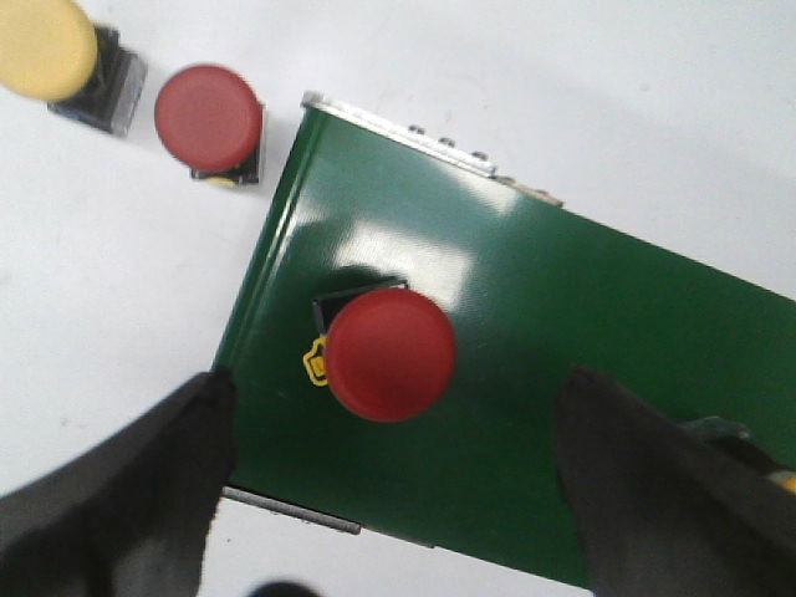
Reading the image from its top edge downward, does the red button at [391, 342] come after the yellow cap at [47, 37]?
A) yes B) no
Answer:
A
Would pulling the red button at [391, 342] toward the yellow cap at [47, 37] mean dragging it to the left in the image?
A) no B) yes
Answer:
B
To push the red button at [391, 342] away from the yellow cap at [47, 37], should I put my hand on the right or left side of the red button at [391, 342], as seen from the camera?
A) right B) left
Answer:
B
